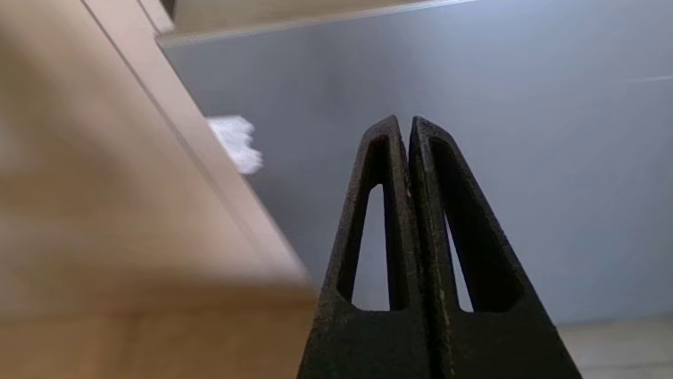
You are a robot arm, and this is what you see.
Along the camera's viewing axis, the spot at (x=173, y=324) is 121.5 centimetres out.
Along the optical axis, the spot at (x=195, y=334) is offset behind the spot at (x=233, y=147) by 61.7 centimetres.
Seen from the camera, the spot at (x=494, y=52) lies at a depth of 45.7 centimetres.
